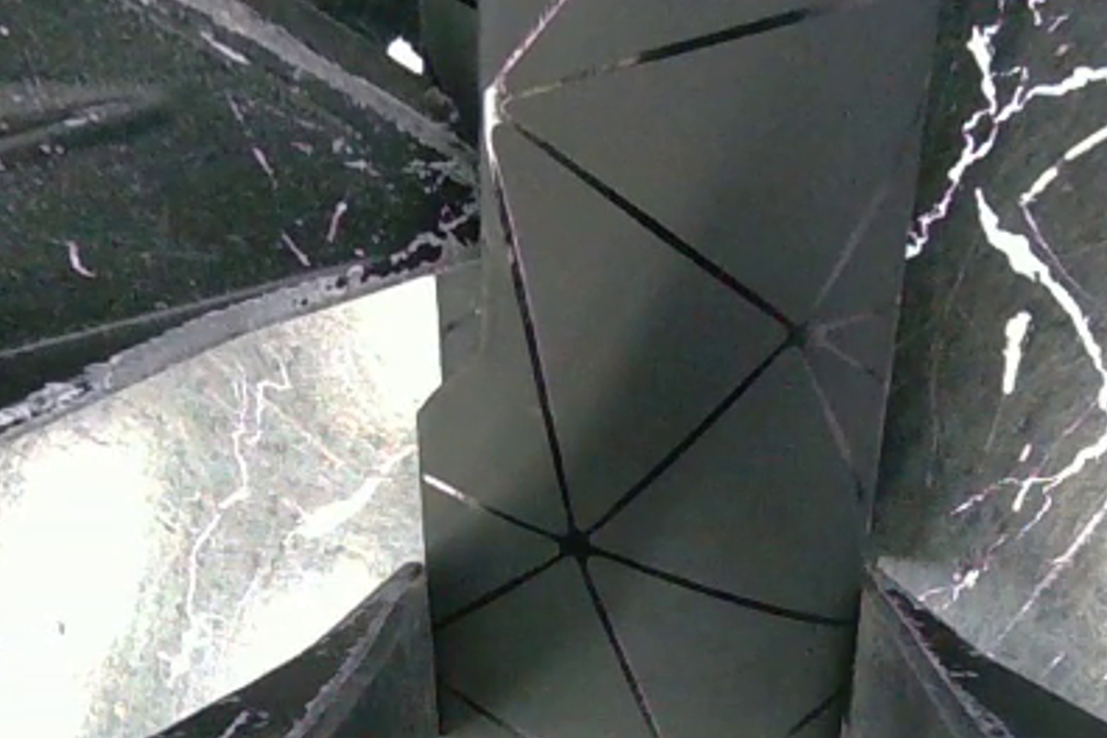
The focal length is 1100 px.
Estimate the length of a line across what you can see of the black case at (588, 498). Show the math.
True size ≈ 5.2 cm
Endpoints: (424, 487), (870, 517)
Apparent size = √((870 − 424)² + (517 − 487)²) = 447 px
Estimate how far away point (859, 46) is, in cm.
10.5
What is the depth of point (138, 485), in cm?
18.7
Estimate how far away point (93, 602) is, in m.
0.20
